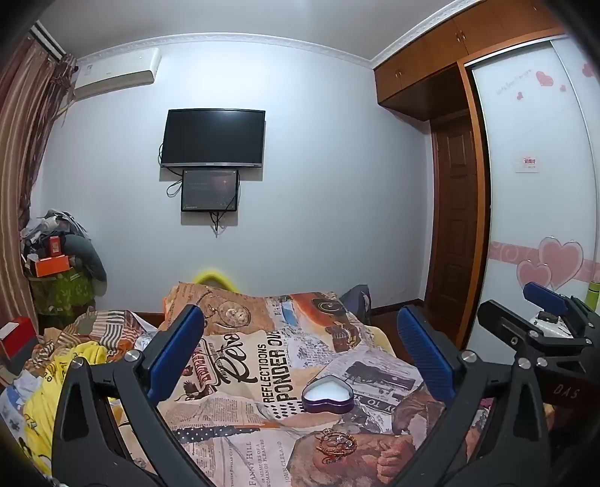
Prompt: Depth to the surface at (210, 156), please. No need to be exact. Tell me briefly.
Response: The camera is 1.4 m from the surface at (210, 156).

Prompt: Work out how much farther the surface at (254, 218) lies from the camera than the surface at (219, 377) does. No need to be exact. Tell me briefly.
Response: 1.2 m, approximately.

Prompt: Answer this for the image: the surface at (206, 242) closer to the camera than the surface at (221, 414)? Reply YES or NO.
Response: NO

Prompt: Identify the one closer to the camera: the surface at (189, 271) or the surface at (420, 171). Tell me briefly.
Response: The surface at (189, 271) is nearer.

Prompt: Measure the surface at (420, 171) to the surface at (219, 377), straight line. No need to be exact. Tell me briefly.
Response: Looks like 2.4 m.

